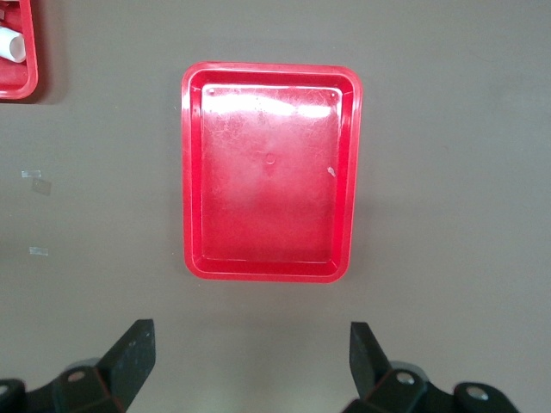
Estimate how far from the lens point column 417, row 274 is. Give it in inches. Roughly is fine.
22 inches
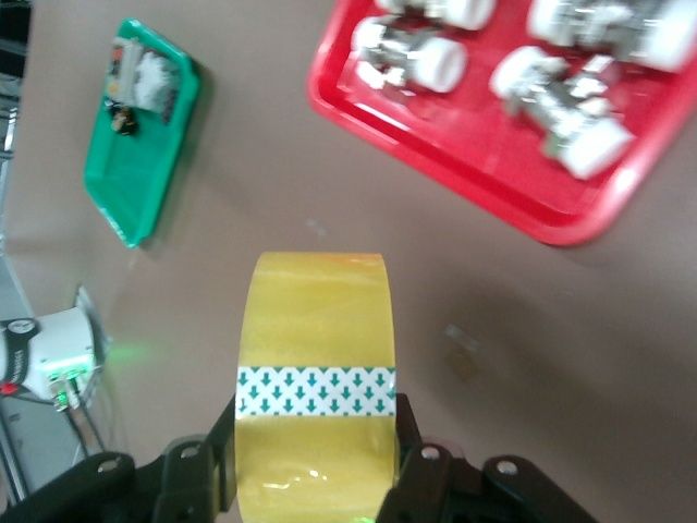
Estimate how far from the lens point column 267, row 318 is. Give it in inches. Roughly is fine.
5 inches
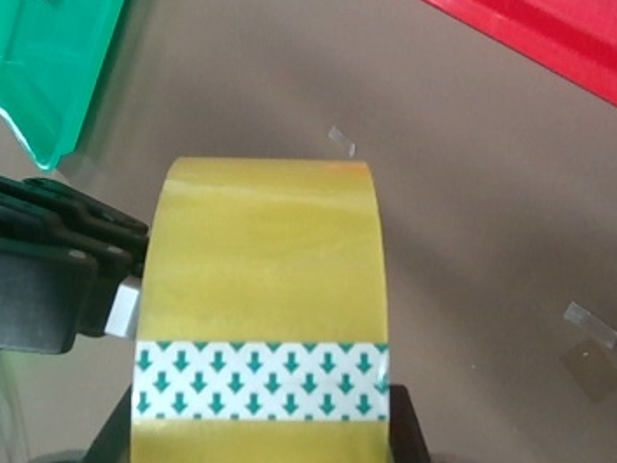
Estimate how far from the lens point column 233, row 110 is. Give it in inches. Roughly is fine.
23 inches
